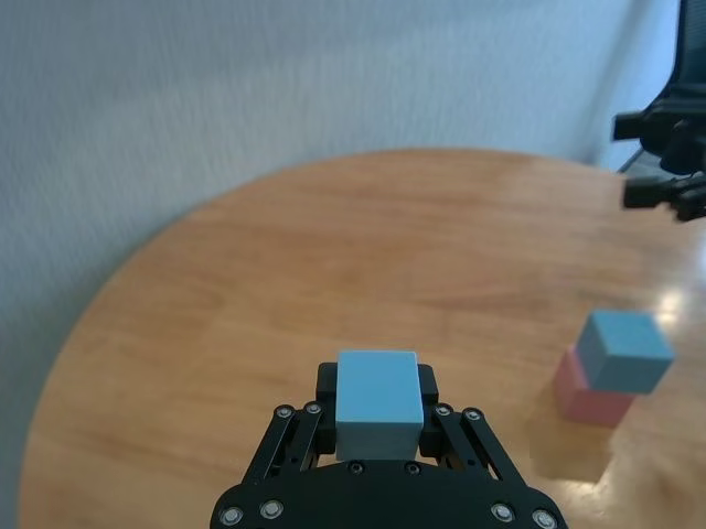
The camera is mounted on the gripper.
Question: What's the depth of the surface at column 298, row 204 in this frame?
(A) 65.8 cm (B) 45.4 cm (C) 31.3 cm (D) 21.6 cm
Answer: (B)

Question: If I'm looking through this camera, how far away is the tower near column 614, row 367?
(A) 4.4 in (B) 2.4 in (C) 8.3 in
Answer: (C)

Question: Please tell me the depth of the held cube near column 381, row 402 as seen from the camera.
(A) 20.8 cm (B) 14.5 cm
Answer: (B)

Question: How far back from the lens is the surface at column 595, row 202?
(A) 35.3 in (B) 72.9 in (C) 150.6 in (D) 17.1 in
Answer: (D)

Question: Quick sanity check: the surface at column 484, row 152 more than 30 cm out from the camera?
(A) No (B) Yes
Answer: (B)

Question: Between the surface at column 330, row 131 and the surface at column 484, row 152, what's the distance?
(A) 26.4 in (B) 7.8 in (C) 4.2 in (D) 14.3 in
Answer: (B)

